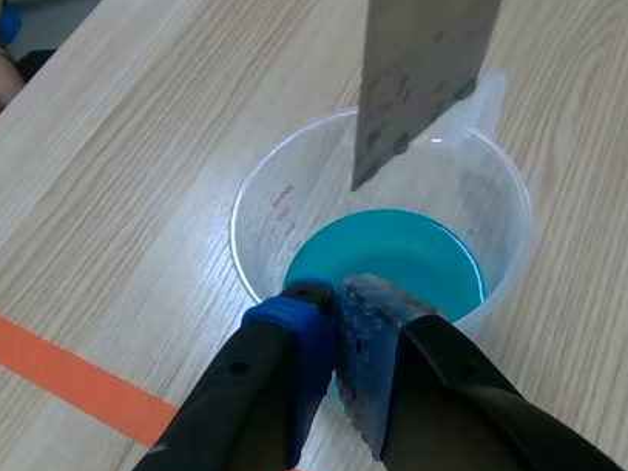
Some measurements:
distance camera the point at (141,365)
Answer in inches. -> 10.7
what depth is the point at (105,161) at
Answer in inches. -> 13.5
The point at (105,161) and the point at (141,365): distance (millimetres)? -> 130
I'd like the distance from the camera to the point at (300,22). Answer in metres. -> 0.385
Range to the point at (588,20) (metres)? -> 0.353
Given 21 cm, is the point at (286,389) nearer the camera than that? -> Yes
